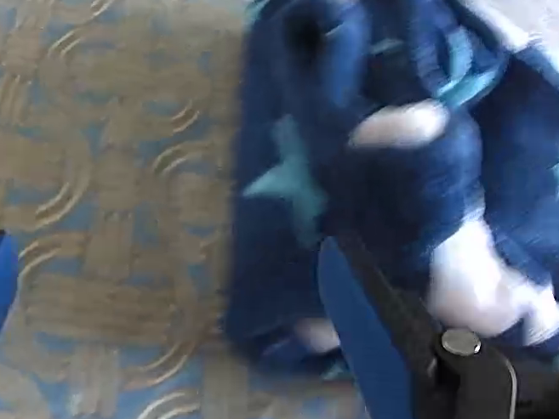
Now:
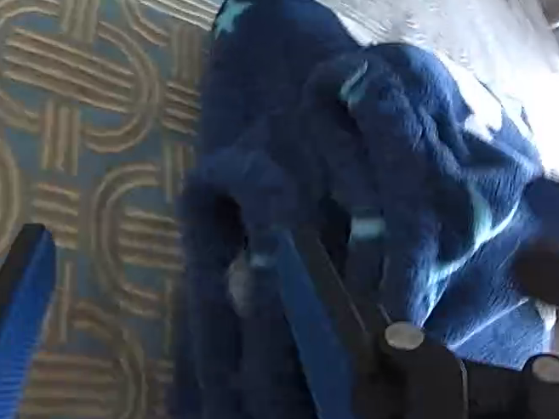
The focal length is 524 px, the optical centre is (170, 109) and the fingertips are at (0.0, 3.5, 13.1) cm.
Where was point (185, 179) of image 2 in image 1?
[232, 149]
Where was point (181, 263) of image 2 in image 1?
[231, 216]
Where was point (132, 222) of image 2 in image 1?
[186, 184]
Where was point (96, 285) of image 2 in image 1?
[154, 235]
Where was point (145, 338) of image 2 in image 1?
[198, 278]
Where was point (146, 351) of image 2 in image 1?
[199, 289]
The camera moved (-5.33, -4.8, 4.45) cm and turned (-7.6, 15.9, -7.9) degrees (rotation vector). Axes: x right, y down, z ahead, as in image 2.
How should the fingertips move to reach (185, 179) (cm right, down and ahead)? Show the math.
Same point in image 1: (232, 149)
Lens distortion: small
Corrected for the turn = (232, 149) rotated by (7.6, -15.9, 7.9) degrees = (85, 77)
Disparity in y = 77 − 179 = -102 px
Pixels from centre = 77 − 109 = -32 px
Depth = (focal length × move down − pixels from centre × move ahead) ÷ disparity = (524 × (-4.8) − (-32) × 4.45) ÷ (-102) = (-2515.2 − (-142.4)) ÷ (-102) = -2372.8 ÷ (-102) = 23.3 cm
Right of the camera = (x − centre x) × depth ÷ focal length = (185 − 170) × 23.3 ÷ 524 = 0.7 cm
Down from the camera = (y − centre y) × depth ÷ focal length = (179 − 109) × 23.3 ÷ 524 = 3.1 cm
From the fingertips = (right, down, depth) − fingertips = (0.7, 3.1, 23.3) − (0.0, 3.5, 13.1) = (0.7, -0.4, 10.2) cm
Between the fingers? no
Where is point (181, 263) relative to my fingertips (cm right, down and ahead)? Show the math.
Same point in image 1: (231, 216)
Lens distortion: small
Corrected for the turn = (231, 216) rotated by (7.6, -15.9, 7.9) degrees = (75, 143)
Disparity in y = 143 − 263 = -120 px
Pixels from centre = 143 − 109 = 34 px
Depth = (focal length × move down − pixels from centre × move ahead) ÷ disparity = (524 × (-4.8) − 34 × 4.45) ÷ (-120) = (-2515.2 − 151.3) ÷ (-120) = -2666.5 ÷ (-120) = 22.2 cm
Right of the camera ≈ 0.5 cm
Down from the camera ≈ 6.8 cm
From the fingertips = (right, down, depth) − fingertips = (0.5, 6.8, 22.2) − (0.0, 3.5, 13.1) = (0.5, 3.3, 9.1) cm
Between the fingers? no
